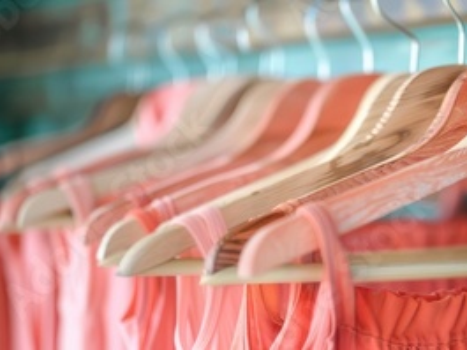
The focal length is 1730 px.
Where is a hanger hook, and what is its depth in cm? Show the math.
Position in the image: (171, 57)
Edges: (163, 30), (180, 78)
Size in the image = sqrt((180 - 163)^2 + (78 - 30)^2) = 51 px
True size ≈ 5.6 cm
Depth = focal length * true size / size in the image = 1730 * 5.6 / 51 = 190.0 cm
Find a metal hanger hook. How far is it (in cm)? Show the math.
Position in the image: (208, 48)
Edges: (200, 25), (221, 74)
Size in the image = sqrt((221 - 200)^2 + (74 - 25)^2) = 53 px
True size ≈ 5.4 cm
Depth = focal length * true size / size in the image = 1730 * 5.4 / 53 = 176.3 cm
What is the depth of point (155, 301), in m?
1.259
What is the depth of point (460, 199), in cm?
156.4
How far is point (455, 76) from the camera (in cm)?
122.7
